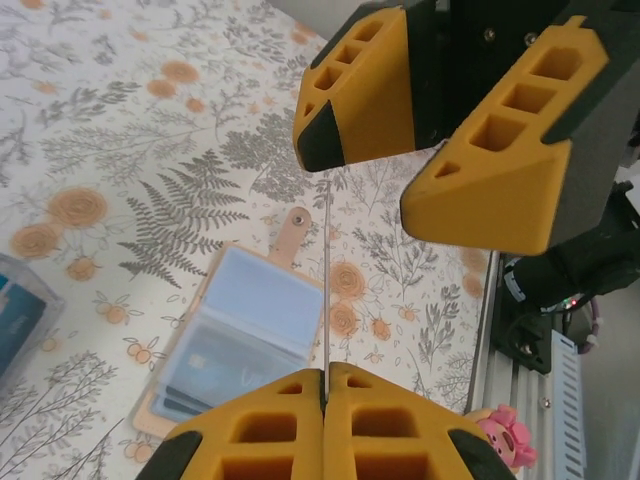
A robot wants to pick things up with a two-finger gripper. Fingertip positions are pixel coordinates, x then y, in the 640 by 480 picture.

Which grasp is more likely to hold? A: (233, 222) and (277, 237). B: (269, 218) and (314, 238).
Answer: B

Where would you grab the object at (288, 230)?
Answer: [[272, 222], [311, 235]]

